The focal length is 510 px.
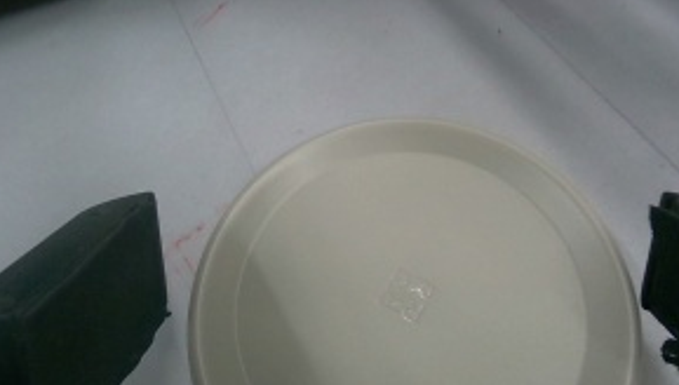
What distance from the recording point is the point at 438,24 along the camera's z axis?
153mm

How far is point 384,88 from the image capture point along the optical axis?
143mm

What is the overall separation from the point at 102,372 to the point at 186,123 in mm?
84

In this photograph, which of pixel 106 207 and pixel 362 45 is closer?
pixel 106 207

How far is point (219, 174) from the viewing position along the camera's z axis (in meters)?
0.134

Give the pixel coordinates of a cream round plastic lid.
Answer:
(417, 301)

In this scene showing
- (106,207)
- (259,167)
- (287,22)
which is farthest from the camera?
(287,22)

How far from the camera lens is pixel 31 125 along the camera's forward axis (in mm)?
149

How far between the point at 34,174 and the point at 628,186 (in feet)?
0.504

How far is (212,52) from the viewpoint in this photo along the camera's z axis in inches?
6.16

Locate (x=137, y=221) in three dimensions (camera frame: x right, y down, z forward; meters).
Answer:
(-0.033, 0.005, 0.083)

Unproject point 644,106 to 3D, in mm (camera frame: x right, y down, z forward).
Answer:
(80, -23, 131)

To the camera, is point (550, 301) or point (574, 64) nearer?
point (550, 301)

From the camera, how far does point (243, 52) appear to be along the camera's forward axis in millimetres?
155

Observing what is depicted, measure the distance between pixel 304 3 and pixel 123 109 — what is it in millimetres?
65

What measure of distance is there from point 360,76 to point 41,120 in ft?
0.307

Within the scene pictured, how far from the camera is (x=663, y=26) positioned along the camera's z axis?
0.144 metres

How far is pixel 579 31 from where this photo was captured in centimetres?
14.6
